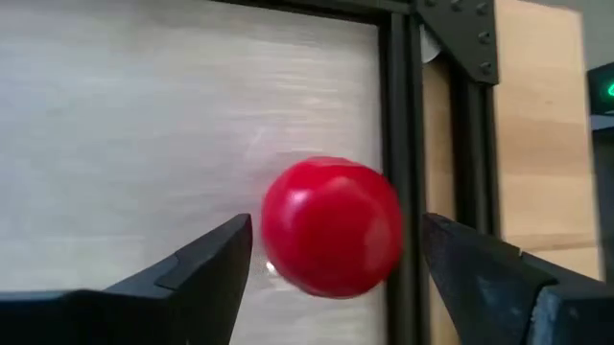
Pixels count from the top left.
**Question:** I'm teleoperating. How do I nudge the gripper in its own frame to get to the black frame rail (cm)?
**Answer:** 4.4 cm to the right, 0.5 cm up, 9.1 cm forward

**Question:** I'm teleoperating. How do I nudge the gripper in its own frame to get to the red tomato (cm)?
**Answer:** 0.2 cm to the left, 1.1 cm down, 1.8 cm forward

